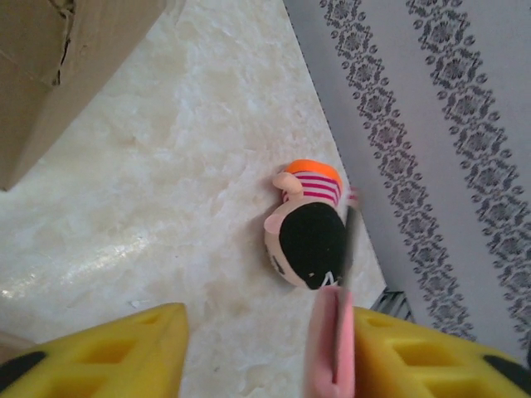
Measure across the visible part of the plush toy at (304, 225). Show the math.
True span ~ 16.5 cm
Opposite edges: (304, 160), (304, 286)
Span in the image = 286 - 160 = 126 px
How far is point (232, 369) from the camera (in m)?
0.344
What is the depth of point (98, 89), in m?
0.302
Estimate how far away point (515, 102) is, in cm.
46.7
